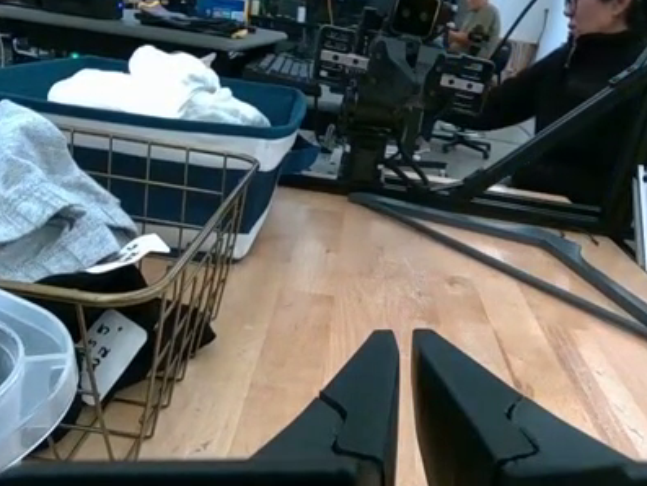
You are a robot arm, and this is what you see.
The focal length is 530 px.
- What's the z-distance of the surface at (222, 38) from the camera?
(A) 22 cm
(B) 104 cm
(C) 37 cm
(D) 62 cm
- (B)
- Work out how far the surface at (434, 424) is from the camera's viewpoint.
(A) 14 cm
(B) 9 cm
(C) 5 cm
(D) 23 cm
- (B)
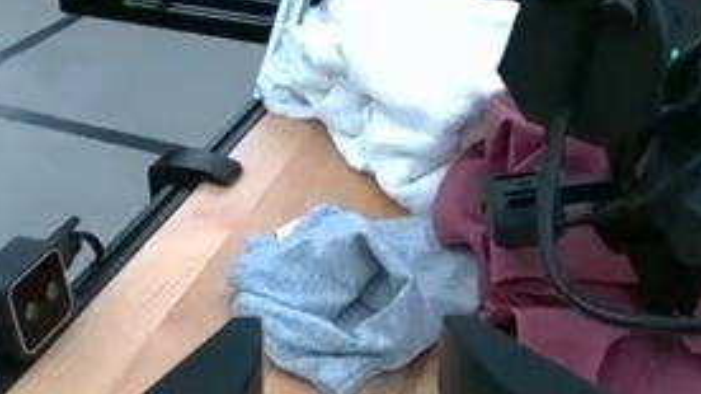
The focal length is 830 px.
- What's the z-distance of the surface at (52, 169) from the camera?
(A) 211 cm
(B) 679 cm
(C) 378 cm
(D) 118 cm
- (A)
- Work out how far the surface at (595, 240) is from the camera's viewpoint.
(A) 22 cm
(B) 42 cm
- (B)
